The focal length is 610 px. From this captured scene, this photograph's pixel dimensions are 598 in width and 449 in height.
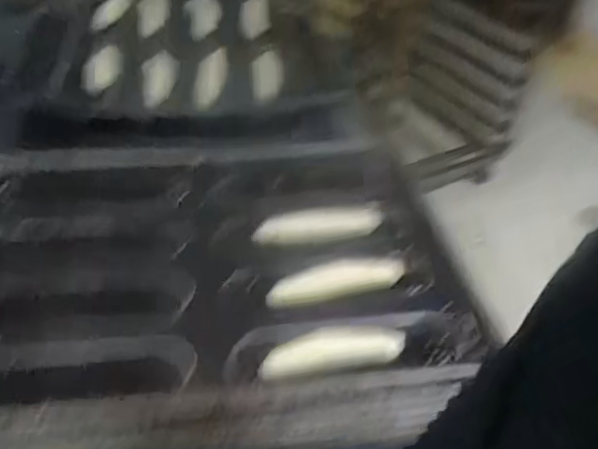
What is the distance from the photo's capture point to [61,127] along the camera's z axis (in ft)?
2.837

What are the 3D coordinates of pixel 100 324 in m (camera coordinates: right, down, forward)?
(-0.189, 0.095, 0.589)

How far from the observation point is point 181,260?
66.2cm

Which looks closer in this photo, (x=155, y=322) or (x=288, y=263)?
(x=155, y=322)

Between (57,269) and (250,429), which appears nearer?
(250,429)

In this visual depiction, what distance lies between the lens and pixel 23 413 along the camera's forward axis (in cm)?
48.4

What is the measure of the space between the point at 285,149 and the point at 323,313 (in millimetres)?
296

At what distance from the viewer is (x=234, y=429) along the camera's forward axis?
513mm

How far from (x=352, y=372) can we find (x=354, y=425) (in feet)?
0.158

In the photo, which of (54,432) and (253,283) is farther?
(253,283)

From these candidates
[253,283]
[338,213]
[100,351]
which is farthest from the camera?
[338,213]

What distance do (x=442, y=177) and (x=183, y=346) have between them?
1947mm

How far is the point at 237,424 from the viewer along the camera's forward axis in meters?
0.510

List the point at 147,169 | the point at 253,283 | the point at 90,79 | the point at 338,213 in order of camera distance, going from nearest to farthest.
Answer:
the point at 253,283 < the point at 338,213 < the point at 147,169 < the point at 90,79

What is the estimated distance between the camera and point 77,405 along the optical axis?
486 mm

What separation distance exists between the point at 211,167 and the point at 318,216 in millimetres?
175

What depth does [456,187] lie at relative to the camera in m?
2.395

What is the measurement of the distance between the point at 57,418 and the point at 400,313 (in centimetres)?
31.3

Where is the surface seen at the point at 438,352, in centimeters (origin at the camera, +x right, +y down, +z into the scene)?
(12.7, 11.6, 55.3)

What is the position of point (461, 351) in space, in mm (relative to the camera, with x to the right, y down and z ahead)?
(147, 115, 552)

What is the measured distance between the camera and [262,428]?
0.517 m

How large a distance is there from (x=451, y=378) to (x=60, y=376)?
339mm

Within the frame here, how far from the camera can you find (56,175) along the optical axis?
0.771m
